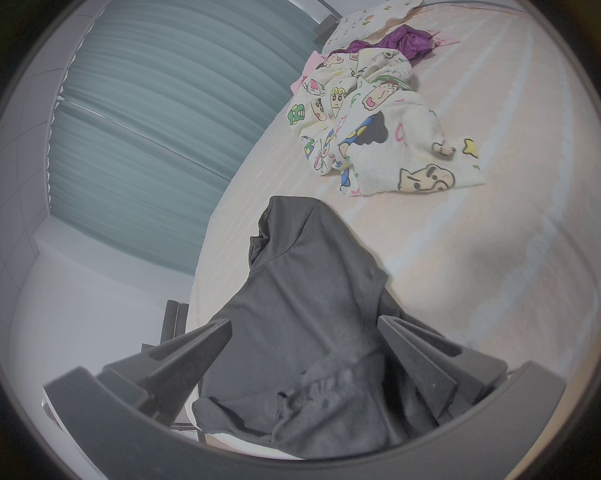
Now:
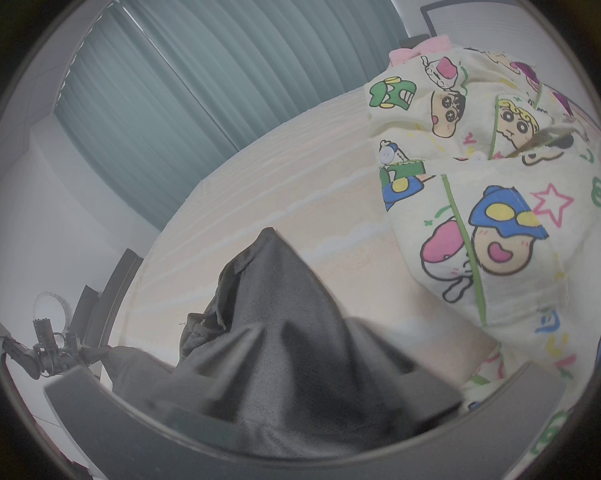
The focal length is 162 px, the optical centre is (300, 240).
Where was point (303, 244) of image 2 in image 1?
[288, 192]
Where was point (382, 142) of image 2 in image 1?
[301, 137]
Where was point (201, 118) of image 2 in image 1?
[189, 167]
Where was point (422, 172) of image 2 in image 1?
[313, 142]
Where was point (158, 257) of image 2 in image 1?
[207, 271]
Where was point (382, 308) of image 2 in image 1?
[314, 189]
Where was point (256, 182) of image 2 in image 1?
[257, 187]
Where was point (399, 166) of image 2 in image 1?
[307, 144]
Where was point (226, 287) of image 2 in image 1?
[263, 225]
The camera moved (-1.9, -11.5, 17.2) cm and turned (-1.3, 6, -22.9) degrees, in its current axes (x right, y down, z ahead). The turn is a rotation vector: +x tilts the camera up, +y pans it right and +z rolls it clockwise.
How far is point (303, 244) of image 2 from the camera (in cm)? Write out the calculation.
Match in image 1: (288, 192)
Lens distortion: small
Corrected for the turn = (288, 192) rotated by (1.3, -6, 22.9) degrees = (292, 183)
Parallax in y = 183 - 244 = -61 px
Pixels from centre = 183 - 240 = -57 px
Depth = (focal length * move down - pixels from centre * move ahead) / parallax = (162 * (-11.5) - (-57) * 17.2) / (-61) = (-1863 - (-980.4)) / (-61) = -882.6 / (-61) = 14.5 cm
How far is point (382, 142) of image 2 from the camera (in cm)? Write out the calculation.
Match in image 1: (301, 137)
Lens distortion: too large to triangulate
Estimated depth ~ 12.4 cm
